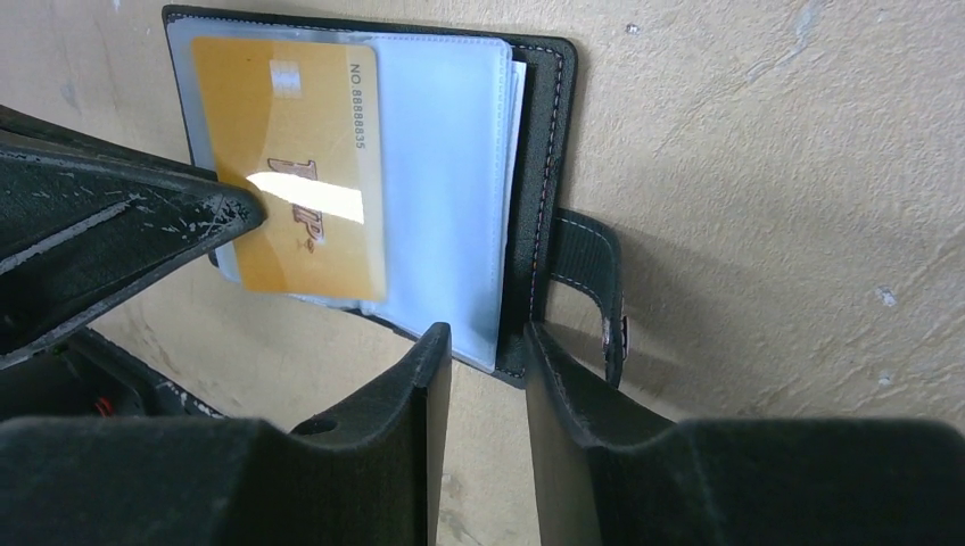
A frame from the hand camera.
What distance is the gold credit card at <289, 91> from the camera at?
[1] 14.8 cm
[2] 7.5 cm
[1]
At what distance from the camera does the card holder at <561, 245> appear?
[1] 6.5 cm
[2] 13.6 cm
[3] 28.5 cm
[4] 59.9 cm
[2]
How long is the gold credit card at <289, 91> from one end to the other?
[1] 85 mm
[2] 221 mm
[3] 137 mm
[1]
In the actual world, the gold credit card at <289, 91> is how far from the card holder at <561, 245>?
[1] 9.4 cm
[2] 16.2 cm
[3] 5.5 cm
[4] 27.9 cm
[1]
